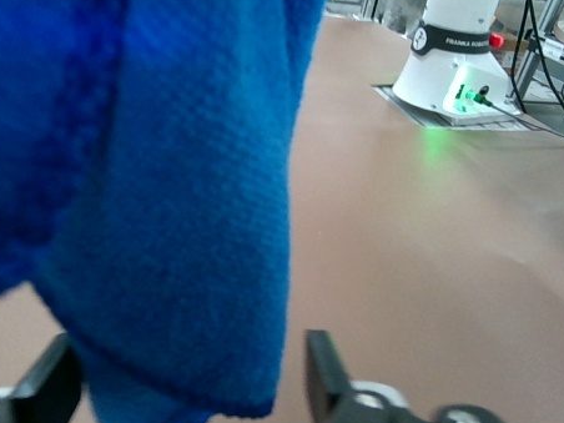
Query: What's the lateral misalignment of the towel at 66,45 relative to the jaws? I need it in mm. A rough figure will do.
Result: left 10 mm
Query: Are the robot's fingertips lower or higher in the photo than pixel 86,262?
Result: lower
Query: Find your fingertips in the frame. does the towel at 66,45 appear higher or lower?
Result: higher
